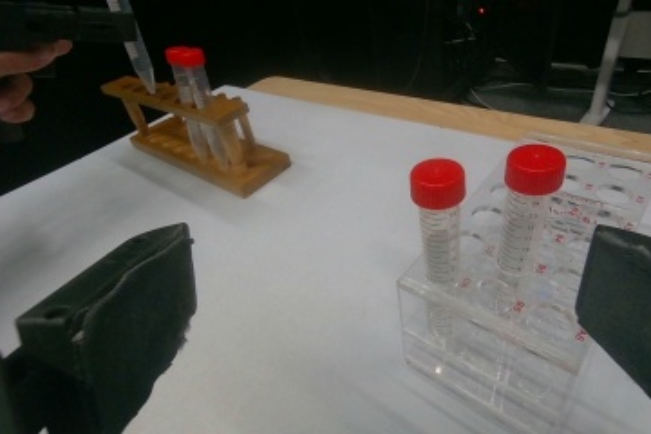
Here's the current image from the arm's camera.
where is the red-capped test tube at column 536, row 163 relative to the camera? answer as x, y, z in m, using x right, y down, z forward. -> (0.071, -0.019, 0.145)
